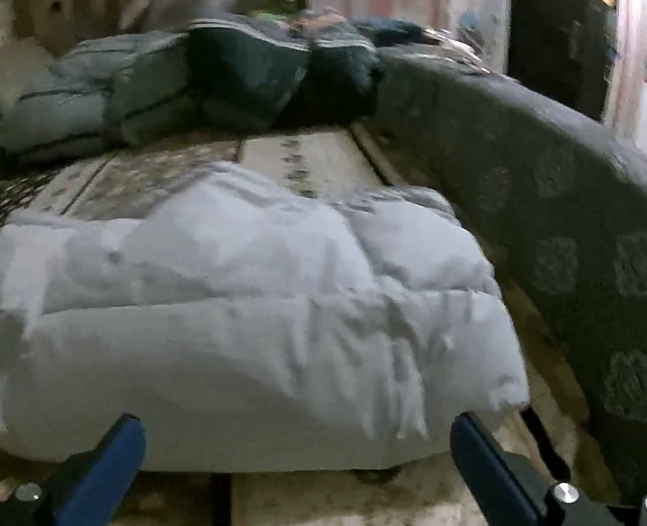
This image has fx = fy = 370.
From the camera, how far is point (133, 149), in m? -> About 1.005 m from the camera.
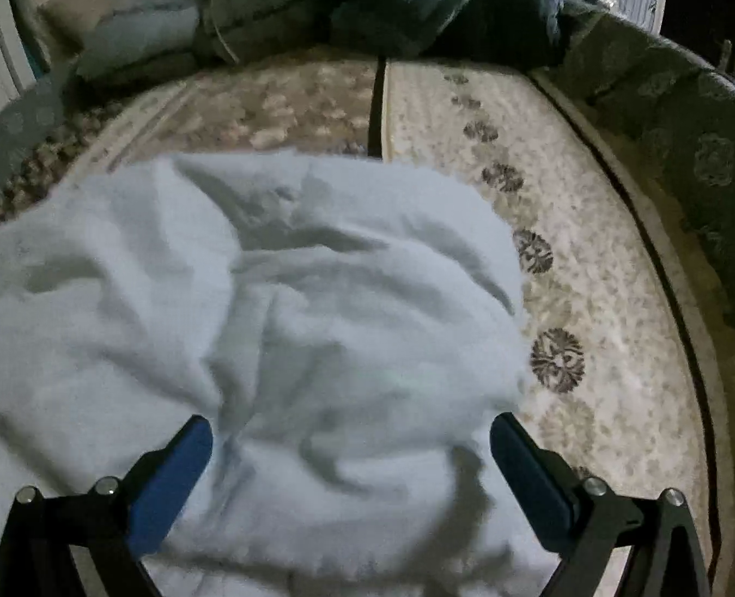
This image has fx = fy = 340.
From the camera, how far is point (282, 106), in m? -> About 0.408 m from the camera.
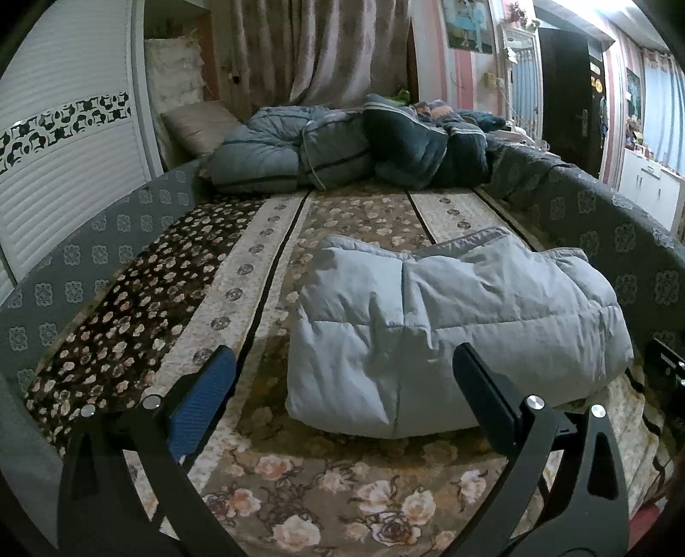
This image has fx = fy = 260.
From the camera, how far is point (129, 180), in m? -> About 0.980 m from the camera.
